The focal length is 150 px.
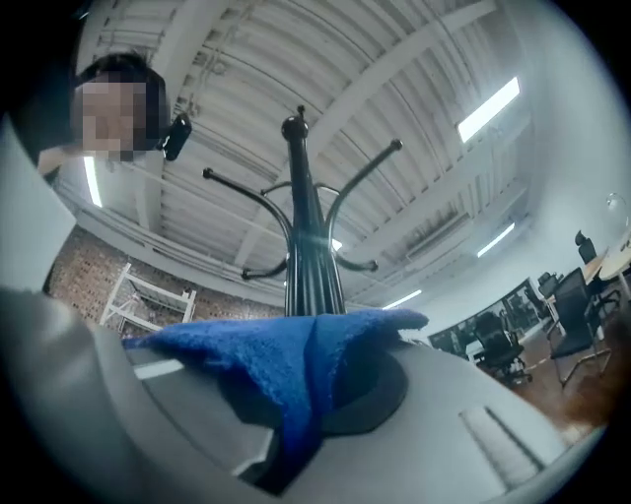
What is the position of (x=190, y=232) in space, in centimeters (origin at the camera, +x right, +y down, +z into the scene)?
(-218.3, -26.6, 208.9)

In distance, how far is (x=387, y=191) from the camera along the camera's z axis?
6.232ft

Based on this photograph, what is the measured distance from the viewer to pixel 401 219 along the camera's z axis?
83.48 inches

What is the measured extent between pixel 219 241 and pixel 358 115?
2.693 m

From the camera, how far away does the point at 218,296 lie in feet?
7.389

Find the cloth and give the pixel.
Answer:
[287,359]

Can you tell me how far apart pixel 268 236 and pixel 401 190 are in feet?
6.992

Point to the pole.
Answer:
(310, 265)

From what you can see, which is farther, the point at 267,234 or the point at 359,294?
the point at 359,294

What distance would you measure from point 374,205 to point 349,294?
114.02 inches

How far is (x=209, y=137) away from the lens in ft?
3.892

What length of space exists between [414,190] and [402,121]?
3.255 ft

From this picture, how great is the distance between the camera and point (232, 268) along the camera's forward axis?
7.277ft

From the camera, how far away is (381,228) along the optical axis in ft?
7.774

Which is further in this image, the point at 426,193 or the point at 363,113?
the point at 426,193

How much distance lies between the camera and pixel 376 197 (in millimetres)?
1969

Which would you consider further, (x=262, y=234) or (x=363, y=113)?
(x=262, y=234)

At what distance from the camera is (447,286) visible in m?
3.448

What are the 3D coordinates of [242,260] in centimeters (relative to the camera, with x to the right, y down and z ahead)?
(-125.7, 19.8, 229.2)
